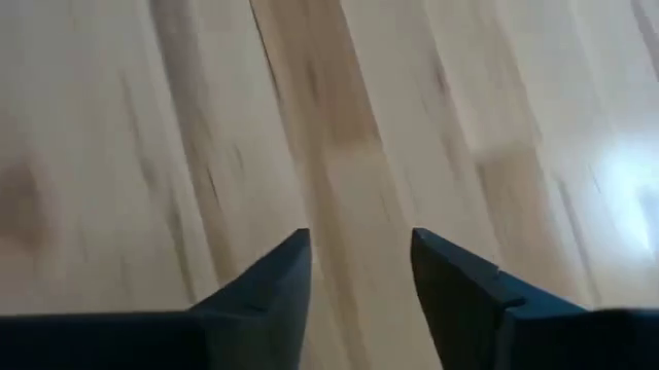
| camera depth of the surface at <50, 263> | 128 mm |
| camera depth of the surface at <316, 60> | 160 mm |
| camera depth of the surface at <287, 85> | 156 mm |
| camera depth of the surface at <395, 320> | 149 mm |
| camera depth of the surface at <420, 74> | 169 mm |
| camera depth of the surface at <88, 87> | 139 mm |
